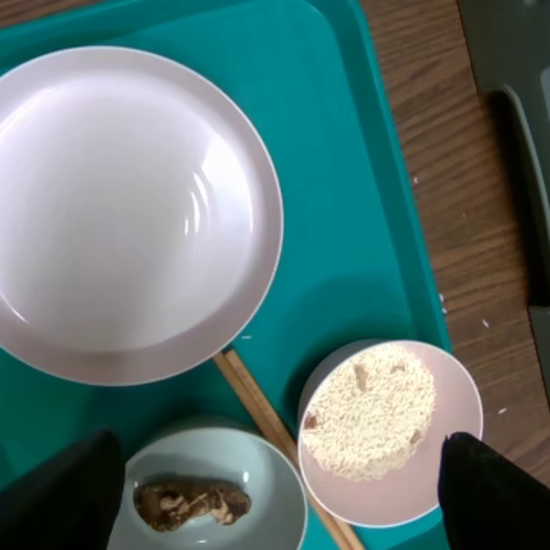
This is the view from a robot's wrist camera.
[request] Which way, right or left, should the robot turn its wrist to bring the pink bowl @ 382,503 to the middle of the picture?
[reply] Right
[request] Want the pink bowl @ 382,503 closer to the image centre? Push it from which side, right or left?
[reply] Right
